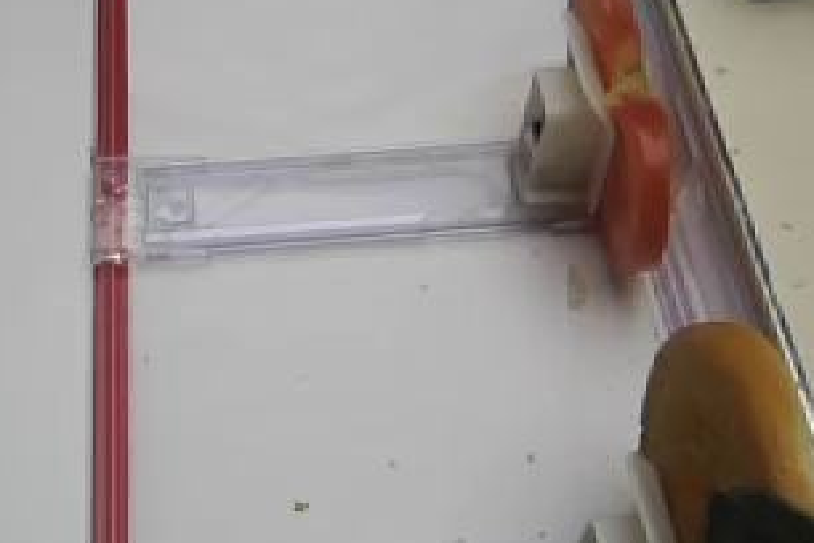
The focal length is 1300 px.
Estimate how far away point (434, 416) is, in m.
0.364
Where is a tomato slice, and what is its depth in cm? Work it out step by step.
Pixel: (634, 203)
Edges: (635, 99), (635, 275)
Apparent size = 275 - 99 = 176 px
True size ≈ 4.7 cm
Distance from the camera = focal length · true size / apparent size = 1300 · 4.7 / 176 = 34.7 cm
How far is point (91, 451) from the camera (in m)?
0.361
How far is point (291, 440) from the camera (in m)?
0.361
